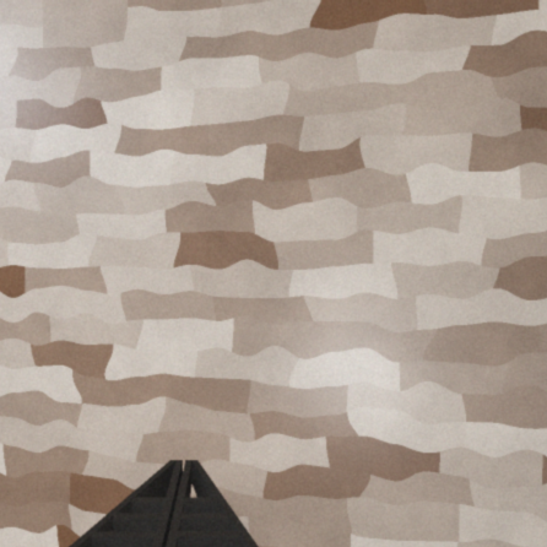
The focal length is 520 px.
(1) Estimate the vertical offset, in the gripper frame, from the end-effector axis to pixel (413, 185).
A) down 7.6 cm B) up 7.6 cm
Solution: B
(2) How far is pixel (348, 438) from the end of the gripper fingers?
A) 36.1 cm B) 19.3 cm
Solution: B
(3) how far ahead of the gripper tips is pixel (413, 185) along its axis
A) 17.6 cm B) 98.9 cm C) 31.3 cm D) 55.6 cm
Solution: A
